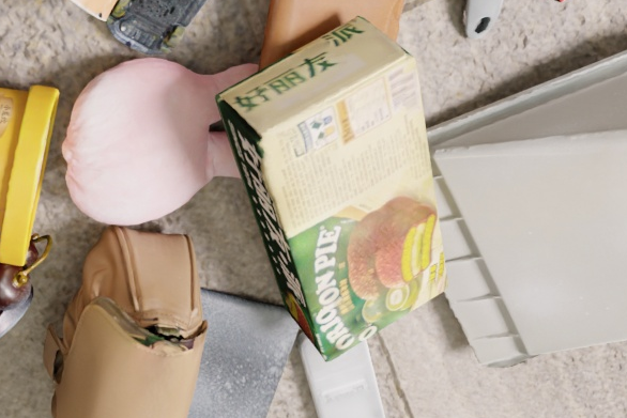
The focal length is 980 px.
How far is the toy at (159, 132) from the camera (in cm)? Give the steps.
Edges: (61, 152), (233, 152)
Actual size ≈ 11.9 cm
Size in the image = 233 − 61 = 172 px
Depth = focal length × actual size / size in the image = 980 × 11.9 / 172 = 67.8 cm
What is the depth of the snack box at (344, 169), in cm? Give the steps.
Edges: (303, 47), (396, 319)
Actual size ≈ 19.9 cm
Size in the image = √((396 − 303)² + (319 − 47)²) = 287 px
Depth = focal length × actual size / size in the image = 980 × 19.9 / 287 = 68.0 cm
